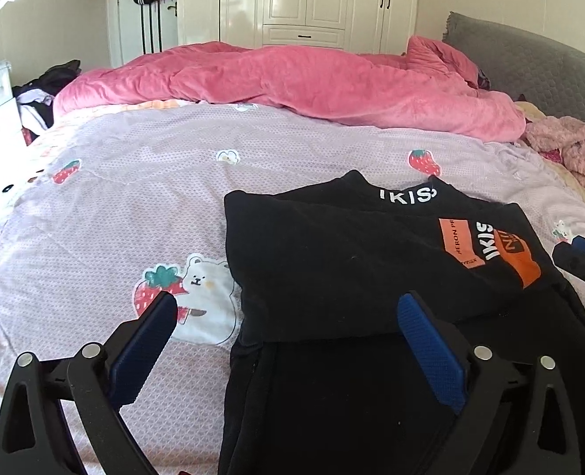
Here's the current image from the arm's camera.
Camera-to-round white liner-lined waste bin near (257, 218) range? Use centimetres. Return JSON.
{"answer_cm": null}
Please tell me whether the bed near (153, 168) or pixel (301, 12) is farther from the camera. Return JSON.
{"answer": "pixel (301, 12)"}
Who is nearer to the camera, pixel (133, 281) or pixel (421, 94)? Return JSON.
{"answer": "pixel (133, 281)"}
